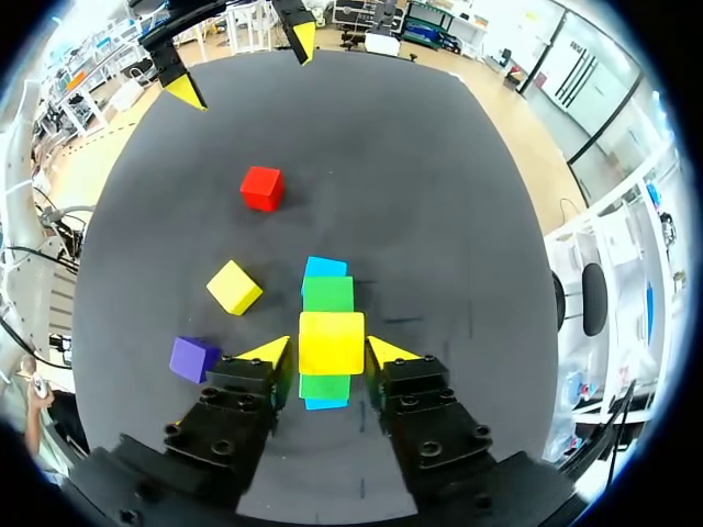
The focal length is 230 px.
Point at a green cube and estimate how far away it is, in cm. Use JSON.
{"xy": [325, 293], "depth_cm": 13.6}
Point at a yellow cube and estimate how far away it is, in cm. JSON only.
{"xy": [231, 286], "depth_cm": 16.2}
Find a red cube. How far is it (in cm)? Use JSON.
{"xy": [261, 187], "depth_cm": 19.3}
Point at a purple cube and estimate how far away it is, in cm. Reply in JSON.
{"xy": [193, 357], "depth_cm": 13.9}
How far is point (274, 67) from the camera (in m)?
0.318
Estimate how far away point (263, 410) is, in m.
0.061
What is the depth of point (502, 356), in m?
0.188
